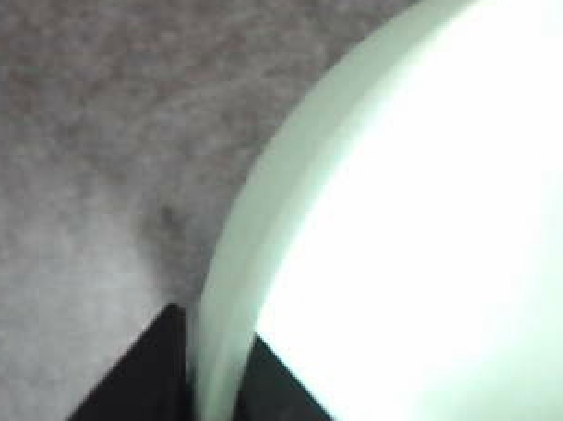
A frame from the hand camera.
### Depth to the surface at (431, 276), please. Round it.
0.16m

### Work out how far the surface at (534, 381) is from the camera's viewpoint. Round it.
0.16m

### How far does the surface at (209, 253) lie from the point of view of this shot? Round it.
0.15m

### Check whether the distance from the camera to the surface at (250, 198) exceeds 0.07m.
Yep

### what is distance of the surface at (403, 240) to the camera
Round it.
0.15m

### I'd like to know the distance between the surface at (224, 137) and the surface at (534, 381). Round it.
0.07m

